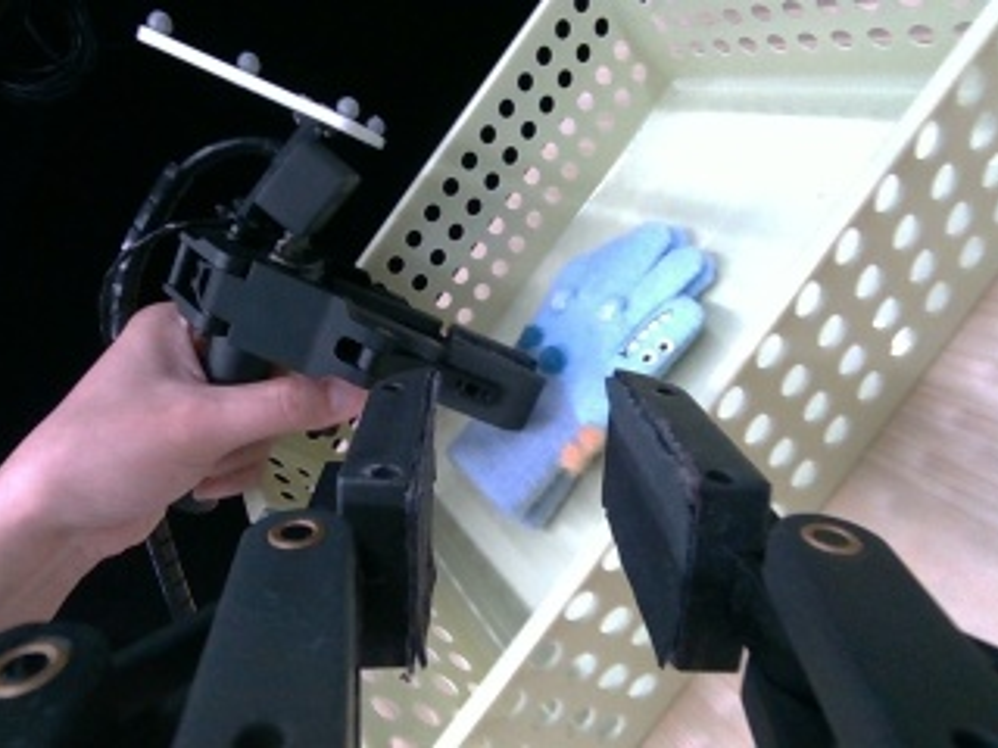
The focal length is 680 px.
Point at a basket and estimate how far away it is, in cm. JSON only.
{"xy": [862, 135], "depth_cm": 25.1}
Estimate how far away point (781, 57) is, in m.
0.284
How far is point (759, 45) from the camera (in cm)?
28.7
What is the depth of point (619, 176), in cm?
34.4
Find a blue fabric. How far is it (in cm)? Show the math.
Location: (619, 319)
Edge pixels: (480, 490), (684, 234)
Apparent size = √((684 − 480)² + (490 − 234)²) = 327 px
Actual size ≈ 13.7 cm
Distance = focal length × actual size ÷ apparent size = 680 × 13.7 ÷ 327 = 28.5 cm
